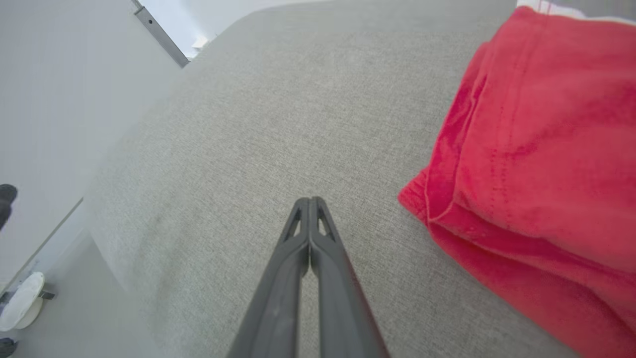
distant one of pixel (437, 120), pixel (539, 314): Pixel (437, 120).
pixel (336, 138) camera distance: 7.9 inches.
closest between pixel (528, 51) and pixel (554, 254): Pixel (554, 254).
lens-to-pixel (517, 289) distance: 3.8 inches.
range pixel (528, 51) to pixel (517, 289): 4.3 inches.
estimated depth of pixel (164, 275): 8.7 inches.
